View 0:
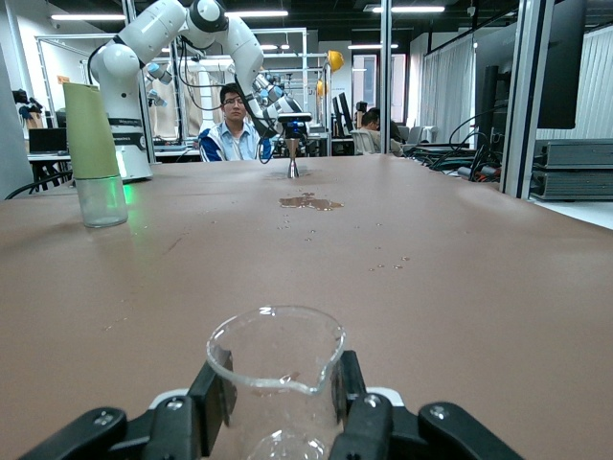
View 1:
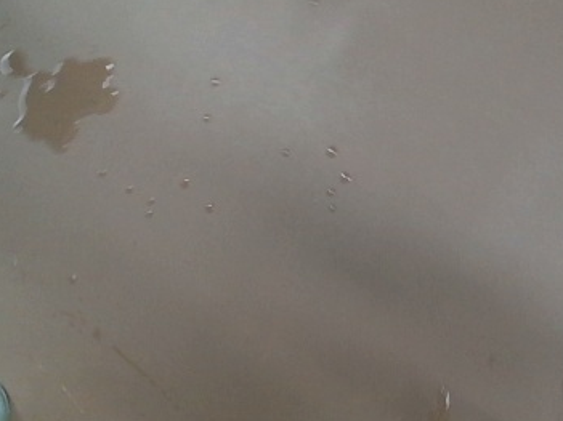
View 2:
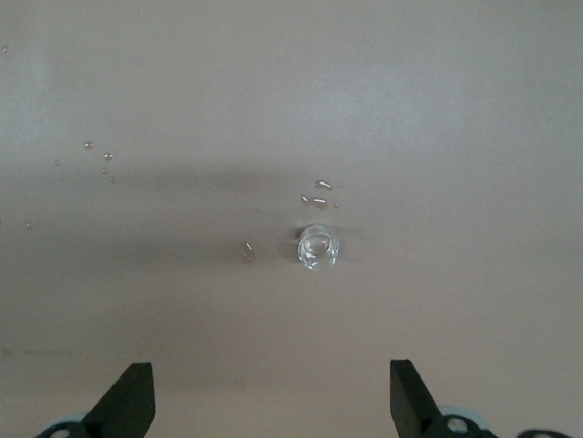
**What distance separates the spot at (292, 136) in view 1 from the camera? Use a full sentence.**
Looking through the camera, the spot at (292, 136) in view 1 is about 0.620 m away.

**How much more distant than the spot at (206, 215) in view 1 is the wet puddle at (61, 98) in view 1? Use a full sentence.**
The extra depth of the wet puddle at (61, 98) in view 1 over the spot at (206, 215) in view 1 is 0.120 m.

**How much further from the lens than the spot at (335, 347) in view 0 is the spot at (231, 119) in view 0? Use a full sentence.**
The depth gap between the spot at (335, 347) in view 0 and the farther spot at (231, 119) in view 0 is 2.222 m.

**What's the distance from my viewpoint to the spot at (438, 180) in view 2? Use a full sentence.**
From where the picture was taken, the spot at (438, 180) in view 2 is about 0.540 m away.

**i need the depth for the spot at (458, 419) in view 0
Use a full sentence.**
Relative to the camera, the spot at (458, 419) in view 0 sits at a depth of 0.103 m.

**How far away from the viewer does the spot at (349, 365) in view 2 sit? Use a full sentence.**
From where the picture was taken, the spot at (349, 365) in view 2 is about 0.598 m away.

